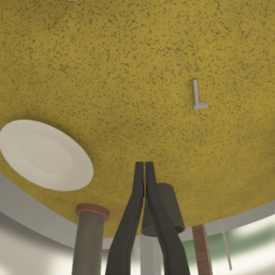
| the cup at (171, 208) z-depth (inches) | 11 |
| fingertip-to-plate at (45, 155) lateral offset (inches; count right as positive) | -7 |
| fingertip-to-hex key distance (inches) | 4 |
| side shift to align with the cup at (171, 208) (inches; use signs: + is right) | 2 |
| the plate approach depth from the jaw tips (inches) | 4 |
